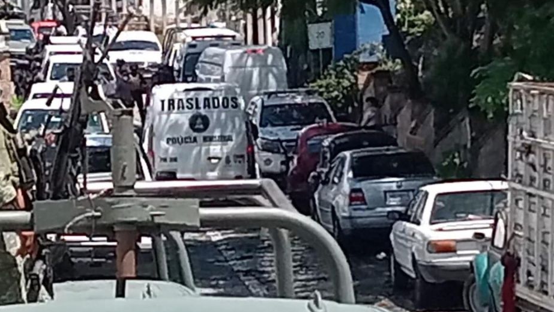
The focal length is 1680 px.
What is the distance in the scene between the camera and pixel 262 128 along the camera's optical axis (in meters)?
32.3

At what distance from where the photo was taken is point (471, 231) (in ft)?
59.3

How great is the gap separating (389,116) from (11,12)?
98.9 feet

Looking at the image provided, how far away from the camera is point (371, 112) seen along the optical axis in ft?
116

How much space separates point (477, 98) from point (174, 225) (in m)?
15.1

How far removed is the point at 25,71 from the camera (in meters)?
43.5

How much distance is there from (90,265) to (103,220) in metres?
10.6

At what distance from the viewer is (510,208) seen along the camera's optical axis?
14.6 metres

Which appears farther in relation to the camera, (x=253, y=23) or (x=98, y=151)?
(x=253, y=23)

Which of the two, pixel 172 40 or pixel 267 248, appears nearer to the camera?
pixel 267 248

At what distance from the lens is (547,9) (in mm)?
19740

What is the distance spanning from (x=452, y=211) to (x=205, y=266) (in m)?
4.46

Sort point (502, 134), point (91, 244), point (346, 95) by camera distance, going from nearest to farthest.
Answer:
point (91, 244) < point (502, 134) < point (346, 95)

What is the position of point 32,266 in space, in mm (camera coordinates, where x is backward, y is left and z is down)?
(-6157, 894, 401)

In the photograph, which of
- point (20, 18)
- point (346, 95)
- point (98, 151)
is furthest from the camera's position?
point (20, 18)

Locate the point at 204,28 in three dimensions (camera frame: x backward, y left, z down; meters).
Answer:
(-51.65, 2.21, -3.90)

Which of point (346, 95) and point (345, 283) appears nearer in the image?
point (345, 283)

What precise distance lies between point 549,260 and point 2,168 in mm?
7421

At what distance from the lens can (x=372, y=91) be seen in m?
36.3

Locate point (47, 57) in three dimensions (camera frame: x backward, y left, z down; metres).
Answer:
(-39.46, 5.36, -2.30)

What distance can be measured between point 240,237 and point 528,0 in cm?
598

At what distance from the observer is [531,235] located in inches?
539

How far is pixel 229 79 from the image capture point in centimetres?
3706
